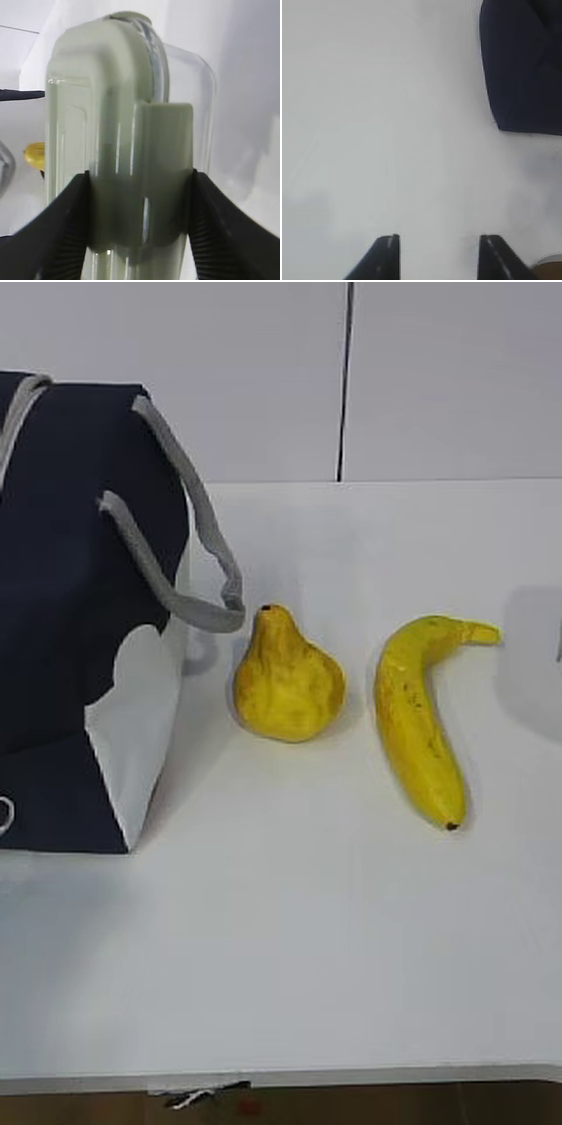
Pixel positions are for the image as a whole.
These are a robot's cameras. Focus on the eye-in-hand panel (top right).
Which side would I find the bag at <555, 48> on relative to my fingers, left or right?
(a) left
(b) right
b

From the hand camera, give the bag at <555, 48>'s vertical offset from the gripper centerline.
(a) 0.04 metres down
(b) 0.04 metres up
b

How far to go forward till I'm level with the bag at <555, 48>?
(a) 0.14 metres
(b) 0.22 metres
b

